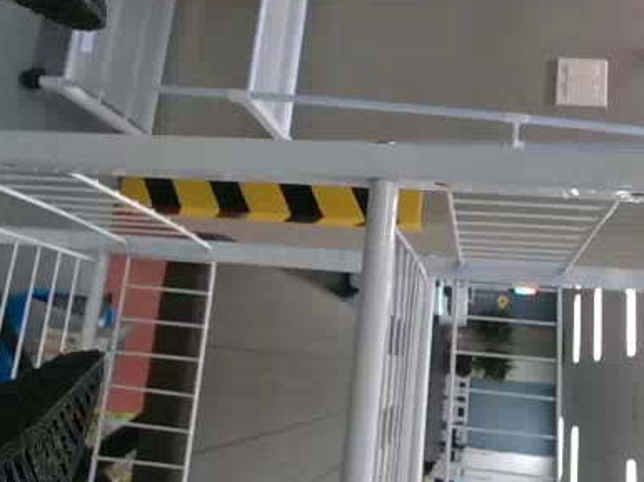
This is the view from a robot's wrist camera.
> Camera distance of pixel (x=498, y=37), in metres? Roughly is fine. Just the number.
1.6
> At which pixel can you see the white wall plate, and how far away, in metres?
(x=579, y=82), 1.5 m
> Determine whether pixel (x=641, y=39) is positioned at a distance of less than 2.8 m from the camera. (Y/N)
Y
